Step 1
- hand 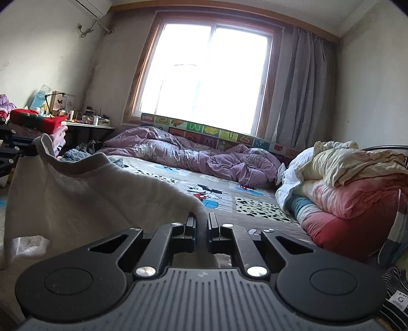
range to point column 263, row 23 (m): 1.6
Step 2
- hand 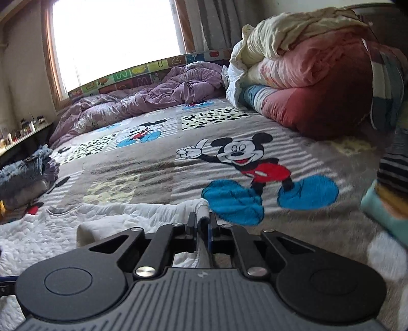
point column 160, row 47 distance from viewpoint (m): 1.5
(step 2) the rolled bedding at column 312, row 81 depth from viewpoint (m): 0.4
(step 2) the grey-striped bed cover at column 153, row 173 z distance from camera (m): 0.4
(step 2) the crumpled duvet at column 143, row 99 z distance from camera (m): 1.3
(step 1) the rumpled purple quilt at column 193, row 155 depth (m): 1.6
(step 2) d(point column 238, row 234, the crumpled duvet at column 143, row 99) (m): 1.4
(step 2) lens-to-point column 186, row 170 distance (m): 0.4
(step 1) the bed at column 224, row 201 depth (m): 0.9
